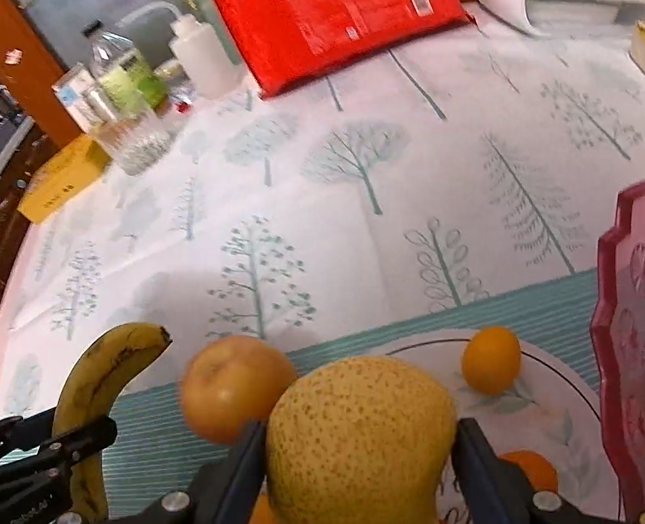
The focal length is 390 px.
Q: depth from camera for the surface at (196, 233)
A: 33.5 cm
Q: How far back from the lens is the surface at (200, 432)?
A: 17.9 cm
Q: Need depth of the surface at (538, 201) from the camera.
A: 24.3 cm
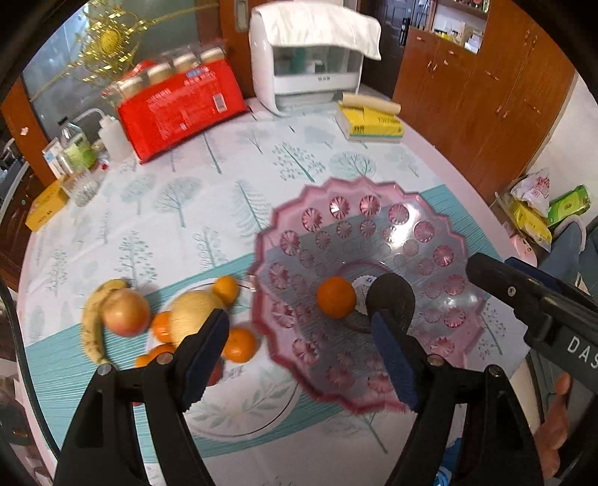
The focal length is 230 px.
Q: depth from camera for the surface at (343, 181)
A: 28.3 cm
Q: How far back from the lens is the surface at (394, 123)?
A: 41.3 cm
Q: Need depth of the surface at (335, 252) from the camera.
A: 29.6 cm
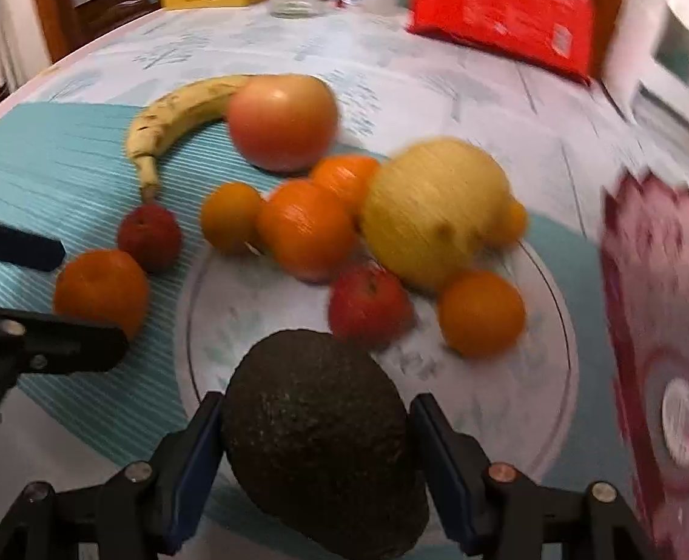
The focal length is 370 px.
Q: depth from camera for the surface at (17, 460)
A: 10.4 cm
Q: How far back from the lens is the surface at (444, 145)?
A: 14.3 cm
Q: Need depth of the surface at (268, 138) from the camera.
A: 18.6 cm
